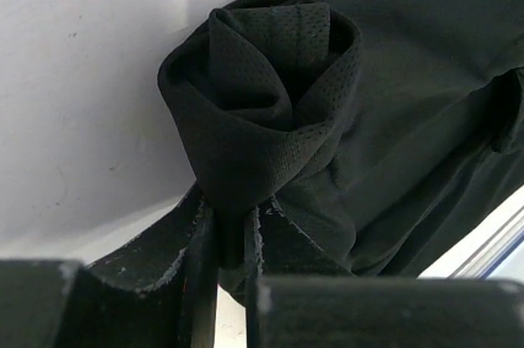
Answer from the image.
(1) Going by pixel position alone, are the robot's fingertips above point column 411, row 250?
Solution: yes
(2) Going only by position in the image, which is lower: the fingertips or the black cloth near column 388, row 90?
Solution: the fingertips
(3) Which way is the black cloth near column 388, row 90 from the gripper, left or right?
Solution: right
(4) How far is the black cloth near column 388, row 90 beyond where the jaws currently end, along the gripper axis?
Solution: 3.8 centimeters
